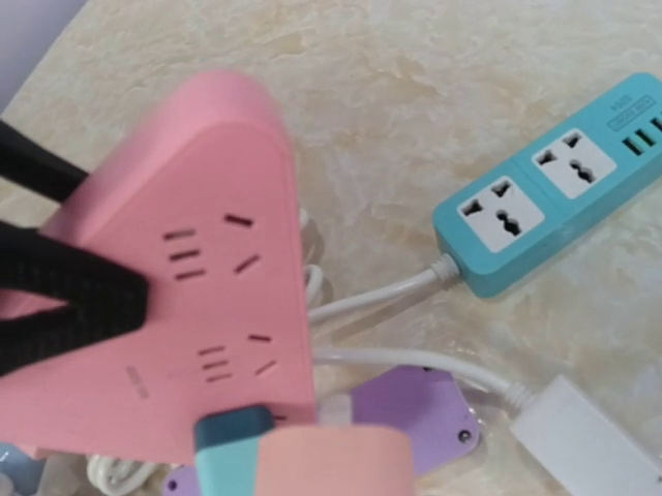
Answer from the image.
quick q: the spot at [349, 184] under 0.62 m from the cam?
Yes
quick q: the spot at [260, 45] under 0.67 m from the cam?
Yes
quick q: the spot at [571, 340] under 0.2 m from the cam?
No
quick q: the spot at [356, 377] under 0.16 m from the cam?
No
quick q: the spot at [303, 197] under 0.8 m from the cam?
Yes
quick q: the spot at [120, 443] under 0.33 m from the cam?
Yes
